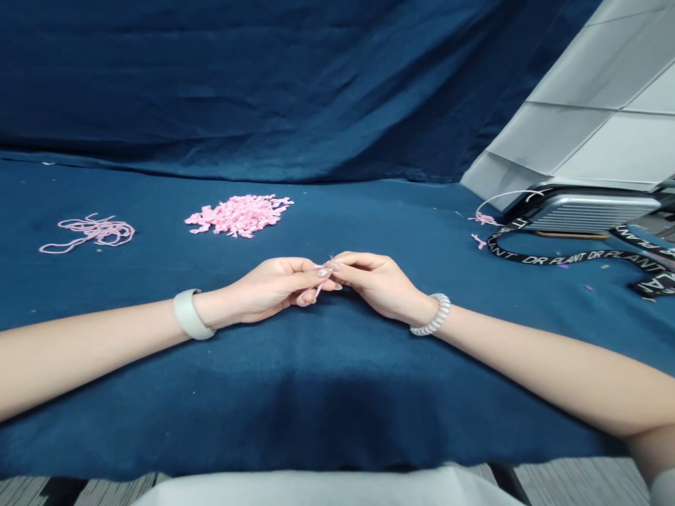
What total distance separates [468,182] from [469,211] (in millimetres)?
202

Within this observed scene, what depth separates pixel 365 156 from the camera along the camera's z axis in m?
0.559

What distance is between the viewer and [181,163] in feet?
1.777

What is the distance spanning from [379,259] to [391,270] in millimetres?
20

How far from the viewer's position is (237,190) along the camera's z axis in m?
0.497

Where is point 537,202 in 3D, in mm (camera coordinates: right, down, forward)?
(363, -122, 432)

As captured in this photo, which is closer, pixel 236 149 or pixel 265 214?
pixel 265 214

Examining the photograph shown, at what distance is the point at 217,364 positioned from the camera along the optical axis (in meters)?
0.200

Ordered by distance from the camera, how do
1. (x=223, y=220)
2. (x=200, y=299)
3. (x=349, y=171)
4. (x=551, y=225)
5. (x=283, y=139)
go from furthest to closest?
(x=349, y=171), (x=283, y=139), (x=551, y=225), (x=223, y=220), (x=200, y=299)

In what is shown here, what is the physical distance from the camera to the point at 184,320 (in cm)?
18.2

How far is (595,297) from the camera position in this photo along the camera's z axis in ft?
1.166

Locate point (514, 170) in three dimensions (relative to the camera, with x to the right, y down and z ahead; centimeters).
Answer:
(39.4, -24.4, 52.5)

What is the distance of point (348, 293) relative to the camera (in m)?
0.288

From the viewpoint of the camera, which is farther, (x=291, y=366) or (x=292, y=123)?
(x=292, y=123)

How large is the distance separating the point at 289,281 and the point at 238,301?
5.2cm

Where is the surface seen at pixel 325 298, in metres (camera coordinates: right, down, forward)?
(-0.015, 0.075, 0.273)

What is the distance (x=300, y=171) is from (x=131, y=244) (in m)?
0.402

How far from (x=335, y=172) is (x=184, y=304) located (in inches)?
20.58

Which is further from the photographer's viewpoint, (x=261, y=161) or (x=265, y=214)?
(x=261, y=161)

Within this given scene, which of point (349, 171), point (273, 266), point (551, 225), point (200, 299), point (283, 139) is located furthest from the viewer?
point (349, 171)

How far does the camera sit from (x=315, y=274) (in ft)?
0.728

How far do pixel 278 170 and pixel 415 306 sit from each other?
0.523 metres

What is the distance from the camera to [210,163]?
547mm
